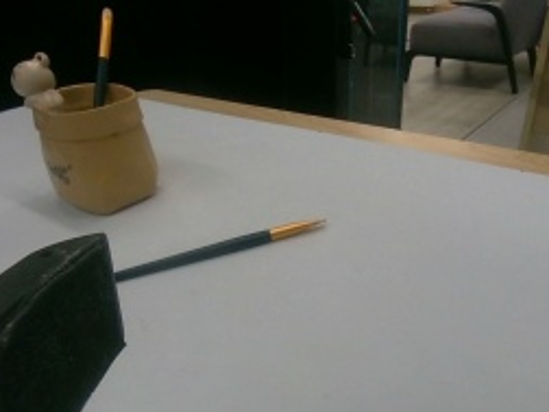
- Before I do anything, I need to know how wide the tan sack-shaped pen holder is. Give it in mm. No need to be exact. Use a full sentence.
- A gripper closing on the tan sack-shaped pen holder needs an opening of about 71 mm.
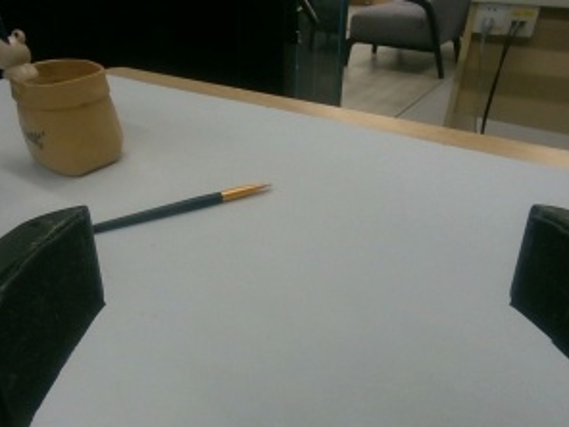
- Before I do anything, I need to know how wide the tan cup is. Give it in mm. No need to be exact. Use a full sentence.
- A gripper closing on the tan cup needs an opening of about 74 mm.
